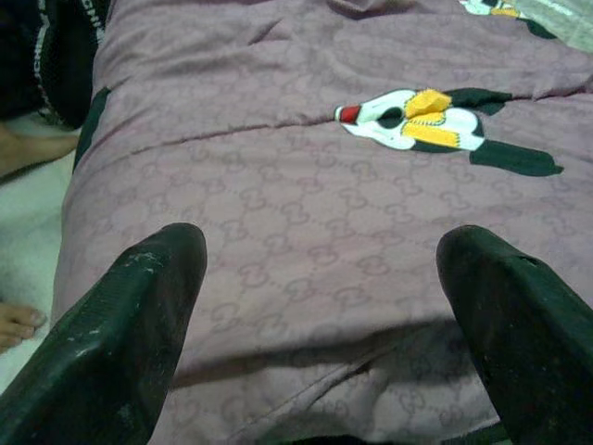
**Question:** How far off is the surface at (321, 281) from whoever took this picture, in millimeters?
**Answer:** 157 mm

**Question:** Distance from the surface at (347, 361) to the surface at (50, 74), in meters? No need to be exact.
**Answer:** 1.03 m

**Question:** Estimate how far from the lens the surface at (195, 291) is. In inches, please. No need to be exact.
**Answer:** 4 in

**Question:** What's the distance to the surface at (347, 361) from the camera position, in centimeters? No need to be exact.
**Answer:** 15 cm

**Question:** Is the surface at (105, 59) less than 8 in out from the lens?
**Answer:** Nope

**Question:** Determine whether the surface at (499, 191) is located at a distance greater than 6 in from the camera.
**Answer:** Yep

